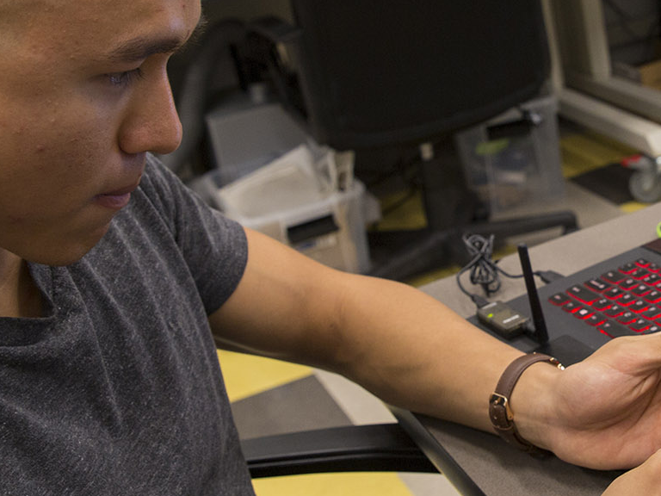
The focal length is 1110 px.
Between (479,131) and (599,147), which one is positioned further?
(599,147)

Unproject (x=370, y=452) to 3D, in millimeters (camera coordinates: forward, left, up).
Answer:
(1016, -37, -184)

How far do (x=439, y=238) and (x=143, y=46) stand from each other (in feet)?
6.41

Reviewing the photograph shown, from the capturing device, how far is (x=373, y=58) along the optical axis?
2202 millimetres

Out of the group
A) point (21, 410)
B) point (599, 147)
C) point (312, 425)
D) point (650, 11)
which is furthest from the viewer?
point (650, 11)

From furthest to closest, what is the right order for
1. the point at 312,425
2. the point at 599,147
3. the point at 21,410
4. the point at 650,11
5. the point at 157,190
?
the point at 650,11 → the point at 599,147 → the point at 312,425 → the point at 157,190 → the point at 21,410

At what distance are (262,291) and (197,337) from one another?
0.37ft

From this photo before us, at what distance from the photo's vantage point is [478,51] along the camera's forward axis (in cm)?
228

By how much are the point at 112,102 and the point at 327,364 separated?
1.48 ft

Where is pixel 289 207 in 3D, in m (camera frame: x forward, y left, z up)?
(2.63, 0.09, 0.10)

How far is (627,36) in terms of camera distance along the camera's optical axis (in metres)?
3.86

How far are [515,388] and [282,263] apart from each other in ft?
0.92

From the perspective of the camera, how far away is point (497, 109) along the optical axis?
2.35 m

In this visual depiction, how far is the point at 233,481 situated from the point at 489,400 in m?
0.22

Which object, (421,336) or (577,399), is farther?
(421,336)

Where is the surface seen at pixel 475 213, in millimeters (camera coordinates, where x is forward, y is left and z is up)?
(2723, -361, 85)

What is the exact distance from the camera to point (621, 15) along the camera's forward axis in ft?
12.6

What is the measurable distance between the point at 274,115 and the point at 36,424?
2.07m

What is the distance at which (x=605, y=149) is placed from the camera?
320 centimetres

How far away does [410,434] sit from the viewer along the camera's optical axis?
101 centimetres

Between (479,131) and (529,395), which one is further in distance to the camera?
(479,131)

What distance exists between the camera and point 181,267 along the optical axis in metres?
0.96

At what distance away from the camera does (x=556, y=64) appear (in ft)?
11.8
